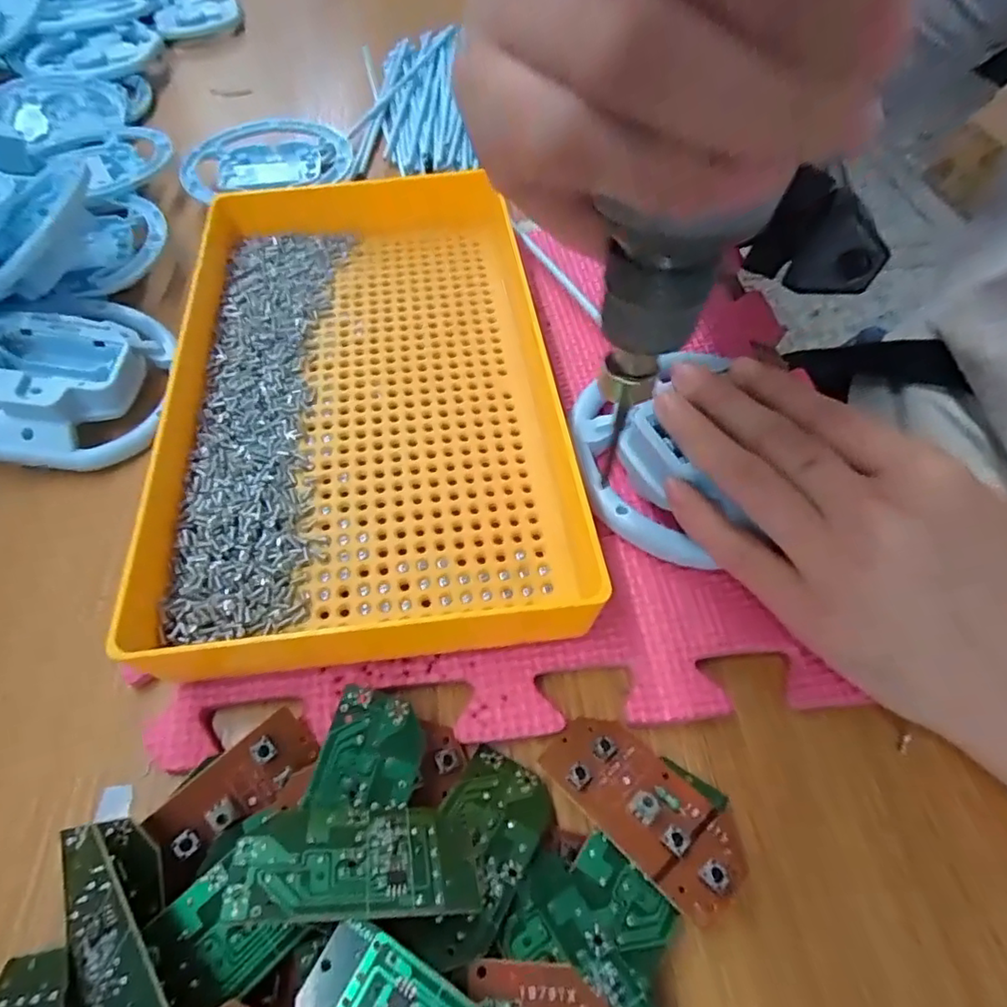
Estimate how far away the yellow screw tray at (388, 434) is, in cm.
24.7
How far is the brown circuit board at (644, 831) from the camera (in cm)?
17.2
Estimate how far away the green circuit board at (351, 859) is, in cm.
14.9
